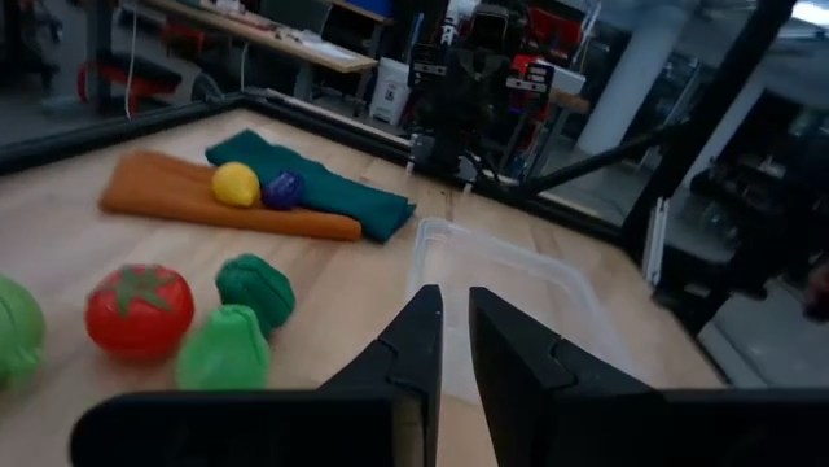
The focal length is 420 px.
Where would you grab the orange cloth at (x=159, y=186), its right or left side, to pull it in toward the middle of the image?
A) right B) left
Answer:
A
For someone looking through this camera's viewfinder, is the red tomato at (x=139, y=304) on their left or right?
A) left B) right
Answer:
A
